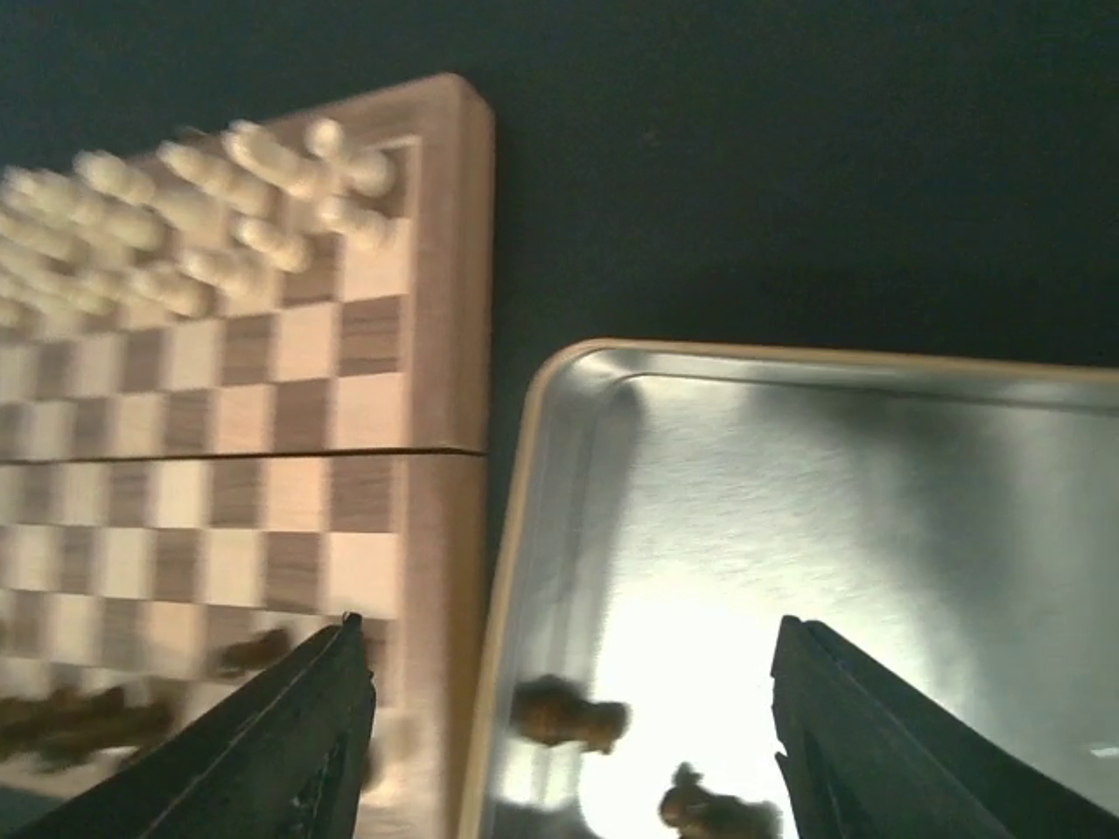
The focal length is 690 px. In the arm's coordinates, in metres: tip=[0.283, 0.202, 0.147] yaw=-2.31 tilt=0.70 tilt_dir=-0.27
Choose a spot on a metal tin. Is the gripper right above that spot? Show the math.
Metal tin: pixel (922, 506)
Spot straight below the gripper: (719, 587)
Gap right in the picture ≈ 0.060 m
Gap up in the picture ≈ 0.026 m
Picture right, in the arm's axes = (cos(yaw), sin(yaw)) = (cos(-2.31), sin(-2.31)) = (-0.674, -0.739)
Picture up, in the arm's axes = (-sin(yaw), cos(yaw)) = (0.739, -0.674)
Move = gap right × picture right + gap up × picture up = 0.060 × (-0.674, -0.739) + 0.026 × (0.739, -0.674) = (-0.021, -0.062) m
Target = tip + move = (0.283, 0.202) + (-0.021, -0.062) = (0.262, 0.140) m
Length of the move = √((-0.021)² + (-0.062)²) = 0.065 m
Lined up (within 0.02 m)? 0.065 ≥ 0.02, so no
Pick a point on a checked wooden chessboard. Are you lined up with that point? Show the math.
Checked wooden chessboard: pixel (247, 310)
Spot straight below the gripper: (719, 587)
Gap right in the picture ≈ -0.183 m
Gap up in the picture ≈ 0.108 m
Picture right, in the arm's axes = (cos(yaw), sin(yaw)) = (cos(-2.31), sin(-2.31)) = (-0.674, -0.739)
Picture up, in the arm's axes = (-sin(yaw), cos(yaw)) = (0.739, -0.674)
Move = gap right × picture right + gap up × picture up = -0.183 × (-0.674, -0.739) + 0.108 × (0.739, -0.674) = (0.203, 0.062) m
Target = tip + move = (0.283, 0.202) + (0.203, 0.062) = (0.486, 0.264) m
Length of the move = √(0.203² + 0.062²) = 0.212 m
Lined up (within 0.02 m)? 0.212 ≥ 0.02, so no
